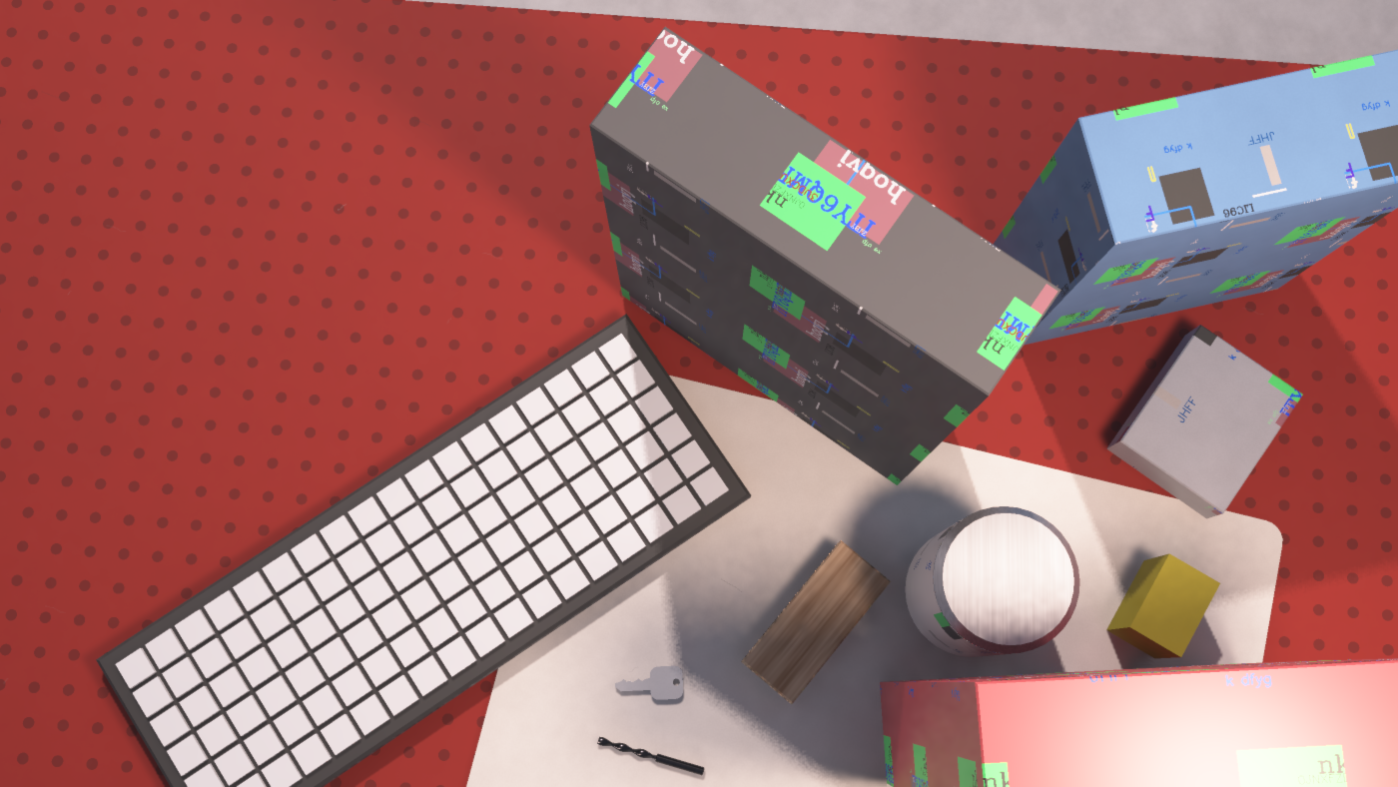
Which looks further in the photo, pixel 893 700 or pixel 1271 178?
pixel 893 700

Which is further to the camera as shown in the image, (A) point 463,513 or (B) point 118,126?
(B) point 118,126

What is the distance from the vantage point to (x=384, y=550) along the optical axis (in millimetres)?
829

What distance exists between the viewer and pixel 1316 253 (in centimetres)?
79.5

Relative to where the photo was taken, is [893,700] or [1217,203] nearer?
[1217,203]

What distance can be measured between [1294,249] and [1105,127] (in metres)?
0.163

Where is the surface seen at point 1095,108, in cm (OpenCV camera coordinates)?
(24.5, -17.6, 90.0)

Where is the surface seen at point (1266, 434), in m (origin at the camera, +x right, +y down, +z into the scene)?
(0.322, 0.024, 0.830)

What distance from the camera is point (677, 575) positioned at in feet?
2.766

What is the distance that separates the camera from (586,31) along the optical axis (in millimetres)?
910

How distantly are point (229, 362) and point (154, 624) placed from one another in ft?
0.519

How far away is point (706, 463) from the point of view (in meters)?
0.839

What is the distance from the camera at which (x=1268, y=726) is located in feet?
1.776

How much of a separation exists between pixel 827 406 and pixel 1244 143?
0.247 m

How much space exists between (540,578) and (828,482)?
6.90 inches

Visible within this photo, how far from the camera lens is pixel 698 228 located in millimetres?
639

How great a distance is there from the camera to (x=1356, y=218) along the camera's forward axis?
0.730m
